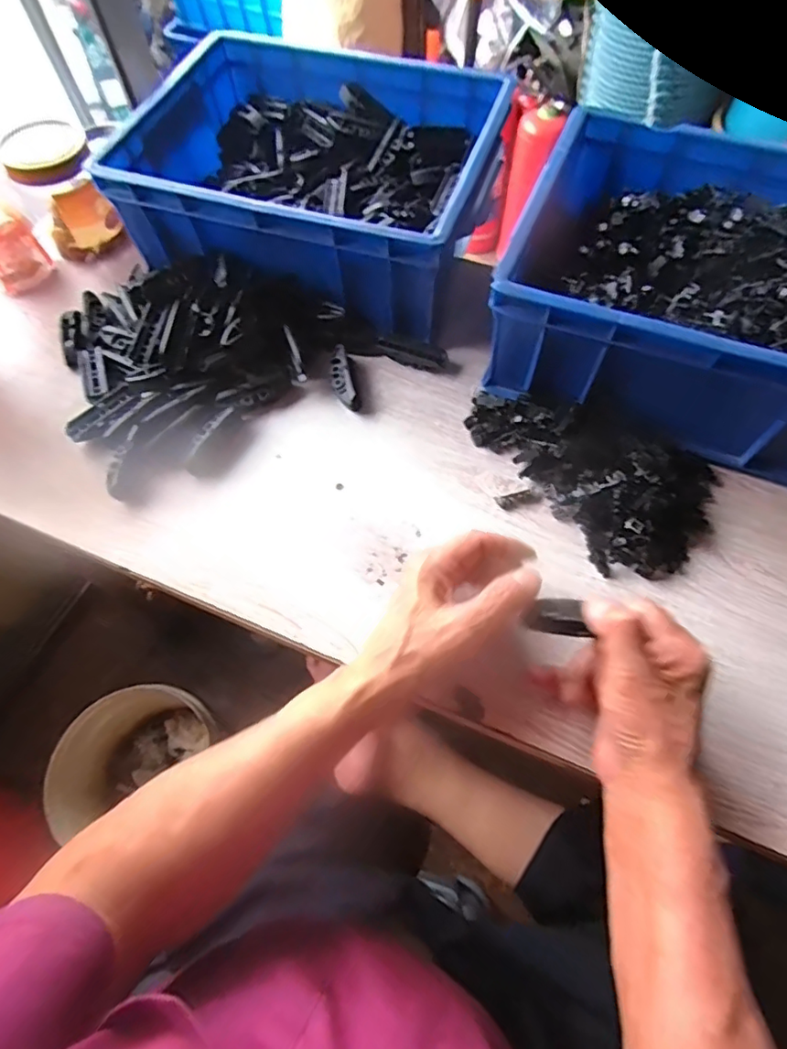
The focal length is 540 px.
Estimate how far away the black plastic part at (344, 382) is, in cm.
51.8
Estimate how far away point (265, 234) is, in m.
0.505
